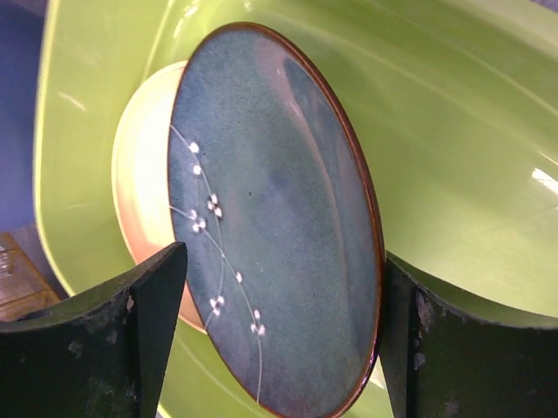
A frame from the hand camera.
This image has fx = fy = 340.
Along where the gripper points, the separation between its tips and the dark blue plate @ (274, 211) is 0.016 meters.
